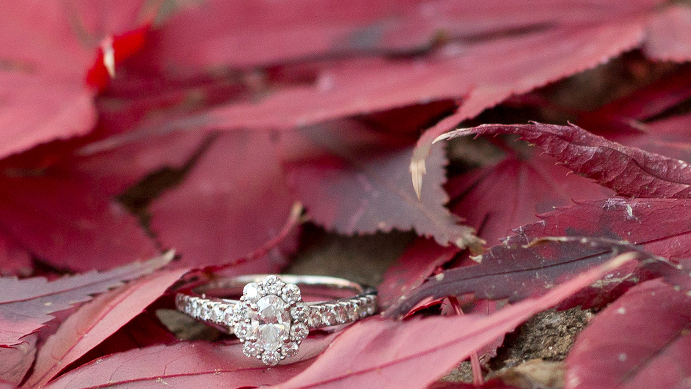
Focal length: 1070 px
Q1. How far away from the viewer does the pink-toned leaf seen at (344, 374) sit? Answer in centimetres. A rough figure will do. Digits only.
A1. 9

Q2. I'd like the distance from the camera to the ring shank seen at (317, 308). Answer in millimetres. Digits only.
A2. 109

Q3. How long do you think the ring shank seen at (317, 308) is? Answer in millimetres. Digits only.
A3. 21

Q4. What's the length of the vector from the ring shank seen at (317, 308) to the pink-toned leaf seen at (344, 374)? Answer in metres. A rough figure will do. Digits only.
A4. 0.02

